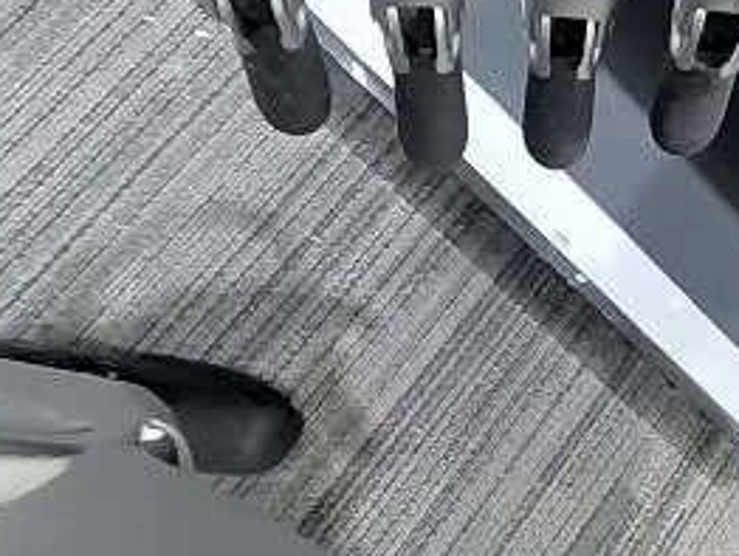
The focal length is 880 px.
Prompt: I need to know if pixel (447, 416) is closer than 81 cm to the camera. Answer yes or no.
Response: yes

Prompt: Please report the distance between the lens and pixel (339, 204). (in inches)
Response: 22.0

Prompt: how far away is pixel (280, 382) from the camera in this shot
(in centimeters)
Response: 54.4

